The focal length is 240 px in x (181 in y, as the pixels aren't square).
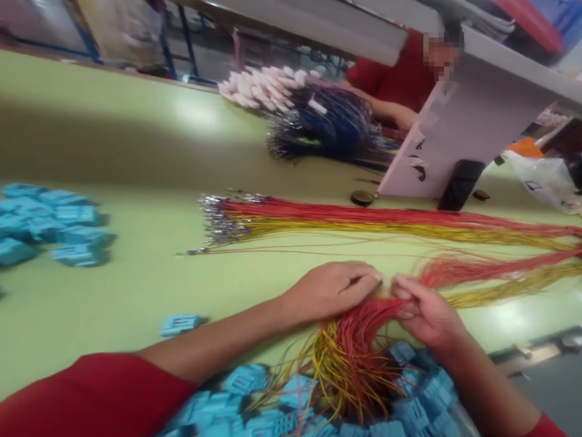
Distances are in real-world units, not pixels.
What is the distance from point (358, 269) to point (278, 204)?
241 millimetres

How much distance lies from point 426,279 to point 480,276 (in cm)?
17.9

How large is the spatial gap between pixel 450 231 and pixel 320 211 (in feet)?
0.939

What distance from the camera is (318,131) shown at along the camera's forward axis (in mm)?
667

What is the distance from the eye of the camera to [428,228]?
451 mm

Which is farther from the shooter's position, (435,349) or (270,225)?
(270,225)

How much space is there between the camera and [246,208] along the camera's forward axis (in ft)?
1.472

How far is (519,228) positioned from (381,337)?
1.870 ft

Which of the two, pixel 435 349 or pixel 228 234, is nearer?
pixel 435 349

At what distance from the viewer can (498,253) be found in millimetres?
418

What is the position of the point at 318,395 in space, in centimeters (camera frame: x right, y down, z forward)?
(2.4, 24.6, 24.4)

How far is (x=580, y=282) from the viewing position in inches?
14.32

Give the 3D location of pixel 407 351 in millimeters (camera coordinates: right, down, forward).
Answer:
(132, 216, 253)

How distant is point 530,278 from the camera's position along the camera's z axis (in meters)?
0.364

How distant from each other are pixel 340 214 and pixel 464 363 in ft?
1.168

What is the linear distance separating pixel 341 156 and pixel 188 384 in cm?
60.4

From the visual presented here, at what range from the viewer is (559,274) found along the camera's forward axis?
1.228 ft

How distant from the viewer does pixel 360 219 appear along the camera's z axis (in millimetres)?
453

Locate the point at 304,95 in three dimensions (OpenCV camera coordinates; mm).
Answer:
(42, -413, 694)

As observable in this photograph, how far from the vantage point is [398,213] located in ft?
1.588
